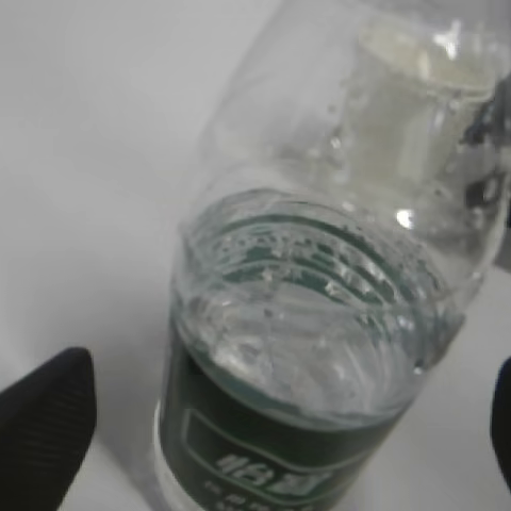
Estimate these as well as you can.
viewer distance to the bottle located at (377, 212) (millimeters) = 268
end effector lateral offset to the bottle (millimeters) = 41 to the right
